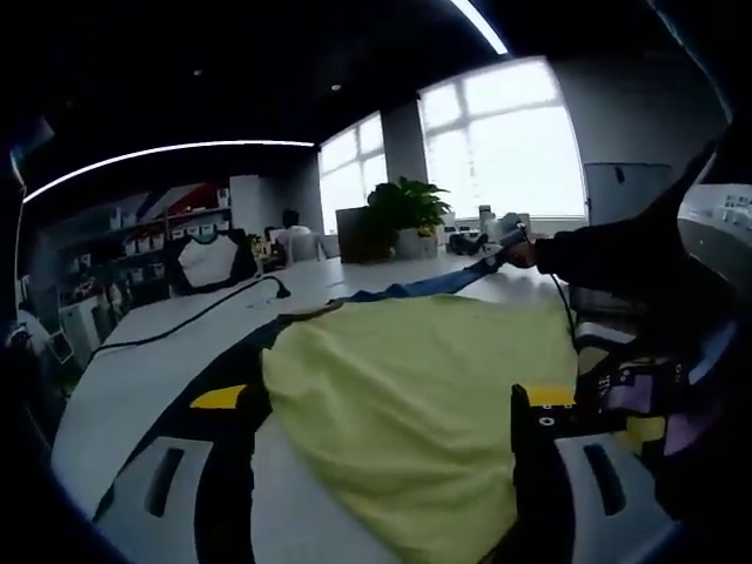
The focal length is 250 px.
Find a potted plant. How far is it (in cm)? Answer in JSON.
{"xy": [405, 210], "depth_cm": 102.5}
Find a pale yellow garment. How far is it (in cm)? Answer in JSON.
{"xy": [390, 390], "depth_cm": 19.8}
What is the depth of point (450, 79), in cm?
214.9
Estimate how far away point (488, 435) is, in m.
0.134
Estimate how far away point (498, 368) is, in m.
0.212
